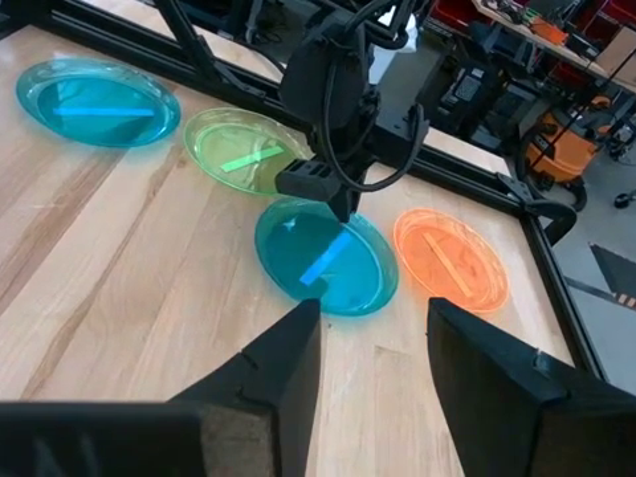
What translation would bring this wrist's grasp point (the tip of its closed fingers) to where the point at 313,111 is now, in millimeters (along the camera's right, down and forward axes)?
(-17, -112, 208)

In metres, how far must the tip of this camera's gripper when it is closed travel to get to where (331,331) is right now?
0.281

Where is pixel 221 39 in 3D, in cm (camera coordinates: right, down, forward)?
(-14.9, -31.0, 67.4)

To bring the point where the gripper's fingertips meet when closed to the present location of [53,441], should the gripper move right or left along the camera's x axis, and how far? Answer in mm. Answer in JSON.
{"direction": "left", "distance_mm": 36}

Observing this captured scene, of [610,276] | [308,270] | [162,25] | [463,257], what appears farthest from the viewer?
[610,276]

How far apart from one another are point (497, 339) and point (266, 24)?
308.7cm

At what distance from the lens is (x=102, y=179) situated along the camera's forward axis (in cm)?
40.3

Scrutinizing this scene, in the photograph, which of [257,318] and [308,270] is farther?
[308,270]

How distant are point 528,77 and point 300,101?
291.7 cm

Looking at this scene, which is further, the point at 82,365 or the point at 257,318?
the point at 257,318

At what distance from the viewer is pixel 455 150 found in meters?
0.723

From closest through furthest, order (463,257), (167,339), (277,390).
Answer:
(277,390), (167,339), (463,257)

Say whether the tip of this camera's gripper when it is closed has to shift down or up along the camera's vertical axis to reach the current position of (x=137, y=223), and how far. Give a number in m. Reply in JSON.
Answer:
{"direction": "up", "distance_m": 0.033}

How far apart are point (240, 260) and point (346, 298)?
0.107 meters

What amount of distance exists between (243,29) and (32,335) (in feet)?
8.608

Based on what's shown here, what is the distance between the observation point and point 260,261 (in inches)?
15.98

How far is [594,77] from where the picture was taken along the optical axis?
2.775 m

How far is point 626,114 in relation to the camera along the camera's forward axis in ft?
10.031

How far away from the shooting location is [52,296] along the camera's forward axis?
1.026 ft

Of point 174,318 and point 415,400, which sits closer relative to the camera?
point 174,318

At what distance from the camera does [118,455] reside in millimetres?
36

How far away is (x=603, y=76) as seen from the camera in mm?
2499

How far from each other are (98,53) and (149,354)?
411mm

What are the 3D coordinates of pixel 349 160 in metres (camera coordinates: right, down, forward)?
(0.029, -0.072, 0.399)

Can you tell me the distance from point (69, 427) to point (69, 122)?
0.476m

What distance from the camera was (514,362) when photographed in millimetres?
70

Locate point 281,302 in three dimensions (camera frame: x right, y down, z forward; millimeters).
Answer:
(-32, 57, 384)
